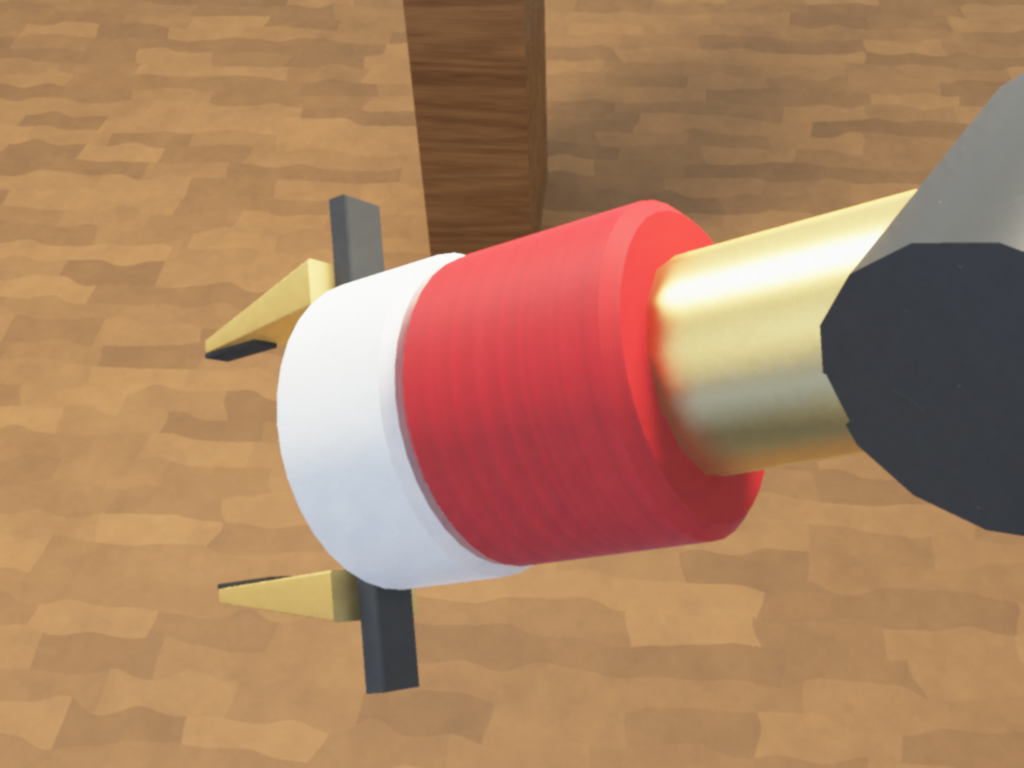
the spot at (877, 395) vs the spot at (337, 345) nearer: the spot at (877, 395)
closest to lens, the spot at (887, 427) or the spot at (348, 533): the spot at (887, 427)
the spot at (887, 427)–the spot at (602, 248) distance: 6.2 cm
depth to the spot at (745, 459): 23.6 cm
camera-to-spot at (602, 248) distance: 23.4 cm
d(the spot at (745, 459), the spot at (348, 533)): 8.8 cm
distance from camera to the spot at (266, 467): 175.9 cm
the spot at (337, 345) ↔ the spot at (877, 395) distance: 11.4 cm
